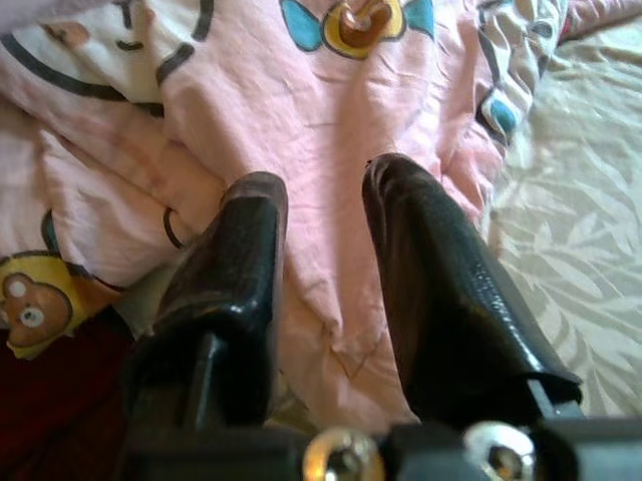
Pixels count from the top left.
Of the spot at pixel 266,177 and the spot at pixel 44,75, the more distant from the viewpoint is the spot at pixel 44,75.
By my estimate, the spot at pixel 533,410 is 66 mm from the camera.
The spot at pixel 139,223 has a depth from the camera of 275 mm.
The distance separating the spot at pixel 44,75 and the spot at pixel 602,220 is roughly 420 mm.
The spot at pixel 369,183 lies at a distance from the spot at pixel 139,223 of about 216 mm.
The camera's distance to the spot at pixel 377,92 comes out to 287 mm.
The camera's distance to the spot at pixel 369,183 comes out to 106 mm.
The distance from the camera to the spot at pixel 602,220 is 307 mm.
